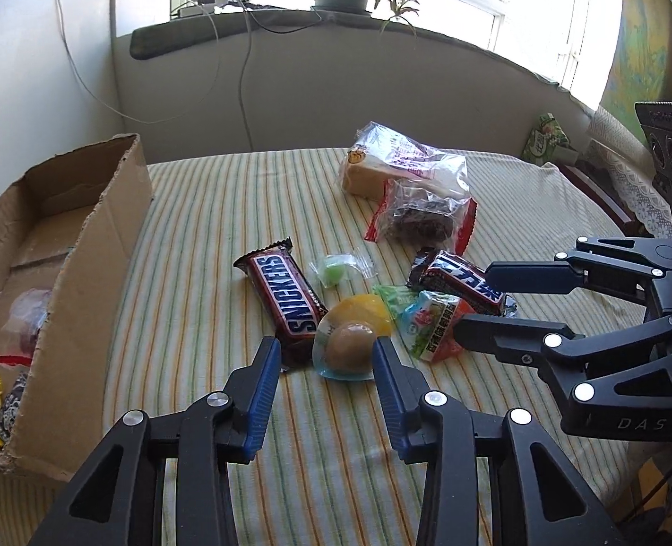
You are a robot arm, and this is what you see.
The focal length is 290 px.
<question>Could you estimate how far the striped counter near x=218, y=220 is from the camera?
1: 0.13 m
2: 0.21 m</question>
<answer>2</answer>
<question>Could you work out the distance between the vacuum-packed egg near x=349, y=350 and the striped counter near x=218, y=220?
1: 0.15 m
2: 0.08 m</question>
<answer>1</answer>
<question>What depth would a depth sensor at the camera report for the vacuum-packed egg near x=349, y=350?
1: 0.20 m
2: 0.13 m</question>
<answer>2</answer>
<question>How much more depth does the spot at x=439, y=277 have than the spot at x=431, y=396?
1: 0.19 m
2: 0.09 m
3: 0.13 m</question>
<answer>2</answer>
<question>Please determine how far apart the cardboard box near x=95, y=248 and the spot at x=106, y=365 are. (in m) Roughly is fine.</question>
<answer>0.06 m</answer>
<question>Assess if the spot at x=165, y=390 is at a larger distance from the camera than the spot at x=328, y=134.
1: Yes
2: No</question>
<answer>2</answer>
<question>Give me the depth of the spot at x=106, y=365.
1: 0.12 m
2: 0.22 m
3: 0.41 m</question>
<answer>1</answer>
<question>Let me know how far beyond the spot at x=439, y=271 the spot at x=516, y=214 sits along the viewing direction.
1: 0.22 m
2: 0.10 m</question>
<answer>2</answer>
